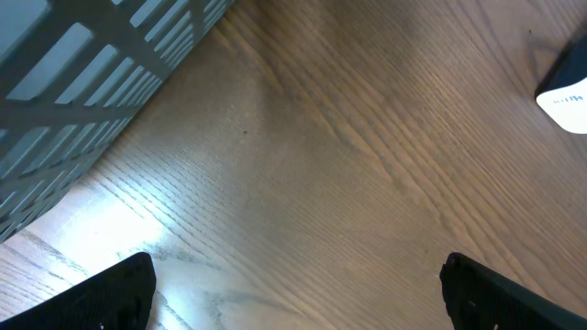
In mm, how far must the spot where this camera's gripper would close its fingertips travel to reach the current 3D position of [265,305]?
263

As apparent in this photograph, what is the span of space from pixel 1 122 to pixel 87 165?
0.17 meters

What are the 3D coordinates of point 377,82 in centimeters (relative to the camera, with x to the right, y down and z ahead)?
(8.9, -9.0, 32.4)

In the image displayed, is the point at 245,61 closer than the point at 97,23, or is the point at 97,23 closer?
the point at 97,23

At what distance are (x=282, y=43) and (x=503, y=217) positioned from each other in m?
0.36

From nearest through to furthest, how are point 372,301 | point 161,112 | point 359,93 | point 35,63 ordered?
point 35,63 → point 161,112 → point 359,93 → point 372,301

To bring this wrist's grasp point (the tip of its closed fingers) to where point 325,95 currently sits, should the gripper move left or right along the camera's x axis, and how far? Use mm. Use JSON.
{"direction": "right", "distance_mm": 32}

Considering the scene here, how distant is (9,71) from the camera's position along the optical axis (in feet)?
0.26

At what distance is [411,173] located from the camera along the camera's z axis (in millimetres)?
348

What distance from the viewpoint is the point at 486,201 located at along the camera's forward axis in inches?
14.93

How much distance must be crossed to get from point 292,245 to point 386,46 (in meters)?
0.24

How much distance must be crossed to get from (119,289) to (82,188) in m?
0.24

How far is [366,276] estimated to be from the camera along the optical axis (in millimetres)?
352

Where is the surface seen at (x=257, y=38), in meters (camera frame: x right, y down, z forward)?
(-0.037, -0.124, 0.289)

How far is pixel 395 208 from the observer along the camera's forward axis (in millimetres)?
349

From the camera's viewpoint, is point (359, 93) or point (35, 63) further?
point (359, 93)

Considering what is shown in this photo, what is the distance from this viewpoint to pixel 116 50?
0.420 ft

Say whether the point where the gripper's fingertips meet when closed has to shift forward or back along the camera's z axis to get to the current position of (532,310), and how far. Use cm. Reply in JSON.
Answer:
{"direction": "back", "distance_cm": 3.5}

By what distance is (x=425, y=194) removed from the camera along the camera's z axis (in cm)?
35.6

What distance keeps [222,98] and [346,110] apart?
129 millimetres

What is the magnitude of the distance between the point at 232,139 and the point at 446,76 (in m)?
0.25

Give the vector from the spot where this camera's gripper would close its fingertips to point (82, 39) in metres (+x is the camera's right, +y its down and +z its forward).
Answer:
(-0.070, -0.076, 0.003)

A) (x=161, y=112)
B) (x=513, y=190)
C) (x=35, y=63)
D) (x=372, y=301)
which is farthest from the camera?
(x=513, y=190)

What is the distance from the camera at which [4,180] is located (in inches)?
4.88

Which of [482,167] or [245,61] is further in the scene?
[482,167]

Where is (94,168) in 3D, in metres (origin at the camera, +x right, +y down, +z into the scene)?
(-0.184, 0.002, 0.270)

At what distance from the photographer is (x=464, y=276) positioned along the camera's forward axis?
0.08m
